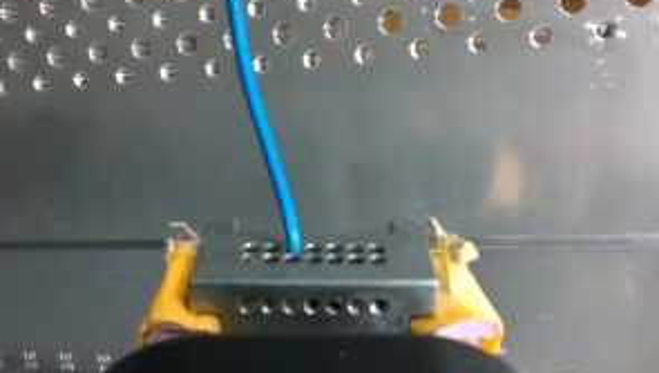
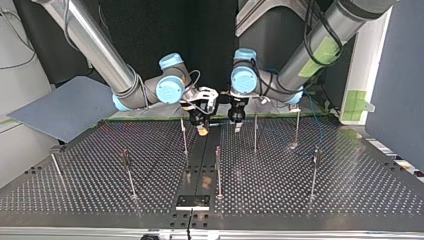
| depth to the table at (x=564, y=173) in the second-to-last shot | 23.6 centimetres. |
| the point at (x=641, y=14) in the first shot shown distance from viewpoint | 22.4 centimetres. |
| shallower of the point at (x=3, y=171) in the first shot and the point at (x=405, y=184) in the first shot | The point at (x=405, y=184) in the first shot. |
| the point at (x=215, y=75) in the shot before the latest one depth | 26.7 centimetres. |
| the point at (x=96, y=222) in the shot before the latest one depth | 29.1 centimetres. |
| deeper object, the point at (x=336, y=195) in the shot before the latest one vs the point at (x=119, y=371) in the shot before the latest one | The point at (x=336, y=195) in the shot before the latest one. |
